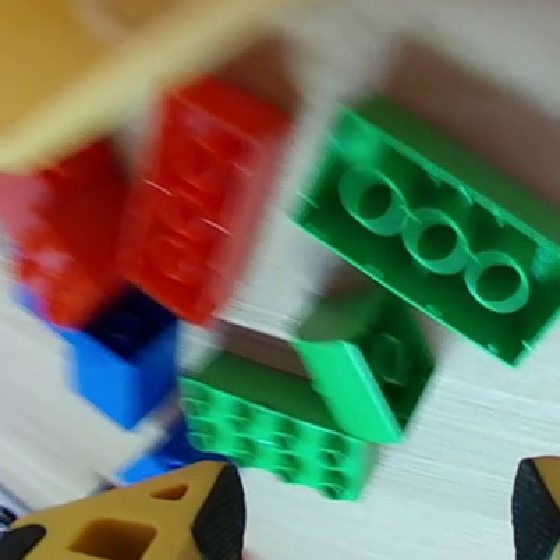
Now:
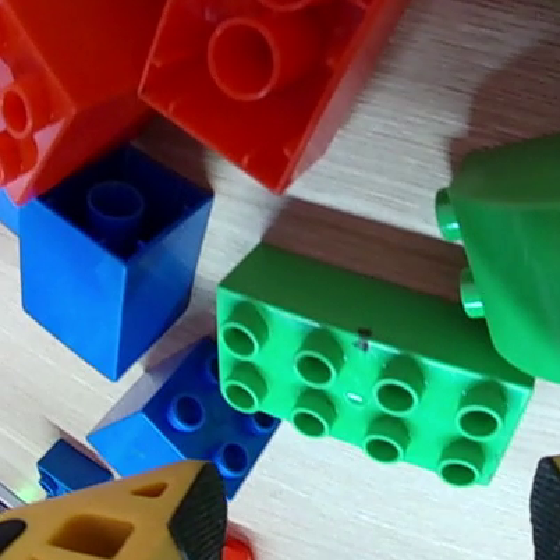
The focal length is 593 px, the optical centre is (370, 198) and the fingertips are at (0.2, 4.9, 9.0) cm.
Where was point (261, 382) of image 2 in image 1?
[211, 433]
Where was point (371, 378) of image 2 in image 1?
[269, 430]
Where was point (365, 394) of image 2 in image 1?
[269, 440]
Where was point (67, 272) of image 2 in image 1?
[96, 368]
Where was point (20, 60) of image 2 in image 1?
[56, 253]
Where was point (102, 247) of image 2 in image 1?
[116, 354]
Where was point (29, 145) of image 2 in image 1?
[68, 299]
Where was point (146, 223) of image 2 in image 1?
[142, 337]
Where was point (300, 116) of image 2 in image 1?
[203, 284]
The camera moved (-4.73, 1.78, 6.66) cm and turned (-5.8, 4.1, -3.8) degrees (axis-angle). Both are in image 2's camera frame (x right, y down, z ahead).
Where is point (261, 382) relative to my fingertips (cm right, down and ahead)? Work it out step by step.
In image 1: (211, 433)
Lens distortion: too large to triangulate
Estimated depth ≈ 11.7 cm
Right of the camera ≈ -2.3 cm
Down from the camera ≈ 3.8 cm
Offset = (right, down, depth) − fingertips = (-2.3, 3.8, 11.7) − (0.2, 4.9, 9.0) = (-2.5, -1.1, 2.7) cm
If I closed now, would that point be between the fingertips? no
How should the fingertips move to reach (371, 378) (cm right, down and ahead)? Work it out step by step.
In image 1: (269, 430)
Lens distortion: too large to triangulate
Estimated depth ≈ 10.7 cm
Right of the camera ≈ 0.0 cm
Down from the camera ≈ 3.4 cm
Offset = (right, down, depth) − fingertips = (0.0, 3.4, 10.7) − (0.2, 4.9, 9.0) = (-0.2, -1.5, 1.7) cm
If I closed now, would that point be between the fingertips? no
